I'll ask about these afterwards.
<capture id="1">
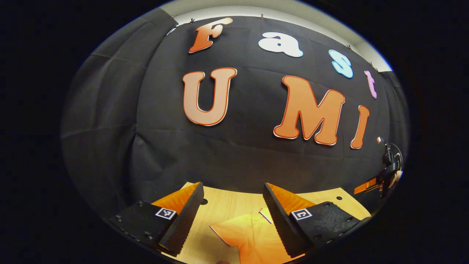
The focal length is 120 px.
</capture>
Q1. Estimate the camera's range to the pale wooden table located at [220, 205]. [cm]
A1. Roughly 44.9 centimetres from the viewpoint.

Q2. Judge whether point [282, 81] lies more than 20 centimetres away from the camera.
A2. yes

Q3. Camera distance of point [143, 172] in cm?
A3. Looks like 52.0 centimetres.

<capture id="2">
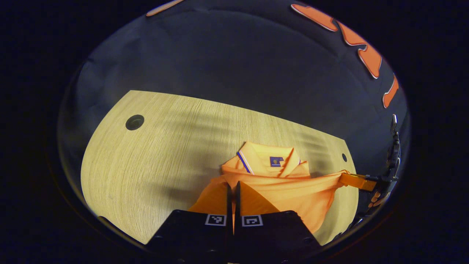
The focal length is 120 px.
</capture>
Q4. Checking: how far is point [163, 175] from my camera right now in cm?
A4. I'd say 18.7 centimetres.

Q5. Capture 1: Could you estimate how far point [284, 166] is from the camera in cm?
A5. It's roughly 50.0 centimetres from the lens.

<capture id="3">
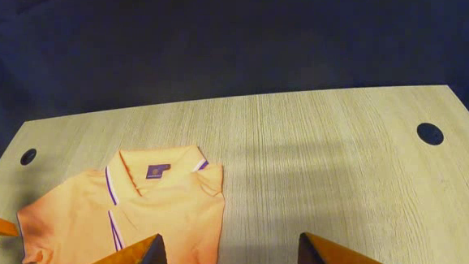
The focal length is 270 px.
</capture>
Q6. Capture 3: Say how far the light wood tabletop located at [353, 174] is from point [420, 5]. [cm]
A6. Best guess: 33.0 centimetres.

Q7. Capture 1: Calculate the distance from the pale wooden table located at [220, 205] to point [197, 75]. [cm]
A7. 70.2 centimetres or so.

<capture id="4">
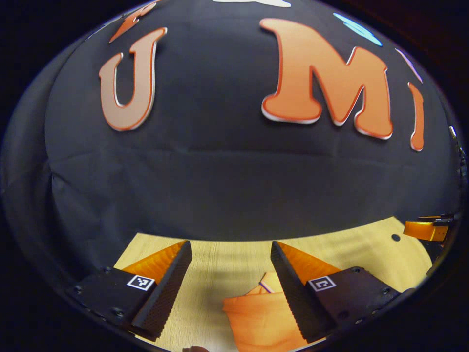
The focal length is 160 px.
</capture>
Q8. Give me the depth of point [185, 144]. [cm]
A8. Estimated at 28.8 centimetres.

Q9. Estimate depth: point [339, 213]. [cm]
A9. Maybe 37.1 centimetres.

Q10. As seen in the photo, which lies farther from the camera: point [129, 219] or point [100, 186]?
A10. point [129, 219]

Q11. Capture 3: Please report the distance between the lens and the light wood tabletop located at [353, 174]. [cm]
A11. About 34.4 centimetres.

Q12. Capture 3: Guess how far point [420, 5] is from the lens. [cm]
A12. 28.9 centimetres or so.

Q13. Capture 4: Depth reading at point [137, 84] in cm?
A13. Maybe 22.1 centimetres.

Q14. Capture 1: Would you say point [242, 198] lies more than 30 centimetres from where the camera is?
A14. yes

